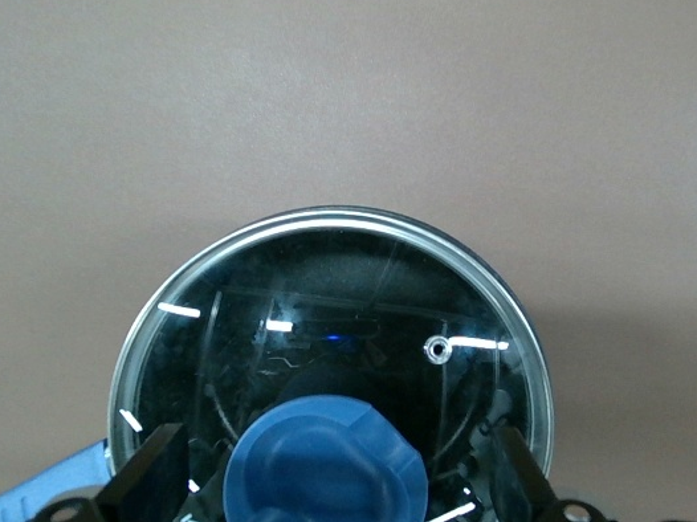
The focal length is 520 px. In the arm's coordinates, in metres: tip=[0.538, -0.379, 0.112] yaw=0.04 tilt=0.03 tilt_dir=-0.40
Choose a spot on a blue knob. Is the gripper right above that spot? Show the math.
Blue knob: pixel (323, 478)
Where the gripper would land: (341, 437)
Gap right in the picture: about -0.005 m
Gap up in the picture: about -0.009 m
Picture right, in the arm's axes = (cos(yaw), sin(yaw)) = (cos(0.04), sin(0.04)) = (0.999, 0.040)
Picture up, in the arm's axes = (-sin(yaw), cos(yaw)) = (-0.040, 0.999)
Move = gap right * picture right + gap up * picture up = -0.005 * (0.999, 0.040) + (-0.009) * (-0.040, 0.999) = (-0.005, -0.009) m
Target = tip + move = (0.538, -0.379) + (-0.005, -0.009) = (0.533, -0.388) m
Length of the move = sqrt((-0.005)^2 + (-0.009)^2) = 0.010 m
Lined up (within 0.02 m)? 0.010 < 0.02, so yes
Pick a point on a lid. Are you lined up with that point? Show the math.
Lid: pixel (350, 302)
Where the gripper would land: (341, 437)
Gap right in the picture: about 0.003 m
Gap up in the picture: about 0.034 m
Picture right, in the arm's axes = (cos(yaw), sin(yaw)) = (cos(0.04), sin(0.04)) = (0.999, 0.040)
Picture up, in the arm's axes = (-sin(yaw), cos(yaw)) = (-0.040, 0.999)
Move = gap right * picture right + gap up * picture up = 0.003 * (0.999, 0.040) + 0.034 * (-0.040, 0.999) = (0.002, 0.034) m
Target = tip + move = (0.538, -0.379) + (0.002, 0.034) = (0.540, -0.345) m
Length of the move = sqrt(0.002^2 + 0.034^2) = 0.034 m
Lined up (within 0.02 m)? 0.034 >= 0.02, so no
